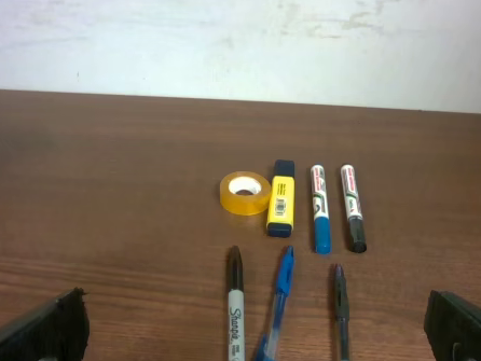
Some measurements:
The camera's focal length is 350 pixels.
Q1. Reading the picture as a north-up map, is the black pen near (343, 320) further north than the yellow tape roll near (243, 204)?
A1. No.

Q2. Is a leftward move in the image the correct choice for getting from the yellow tape roll near (243, 204) to the blue pen near (321, 222)?
A2. No.

Q3. Viewed upside down, would the black pen near (343, 320) look lower in the photo than the yellow tape roll near (243, 204)?
A3. No.

Q4. Which way would you flick the yellow tape roll near (243, 204), right or left from the camera's view, to shrink its gap to the black pen near (343, 320)?
A4. Right.

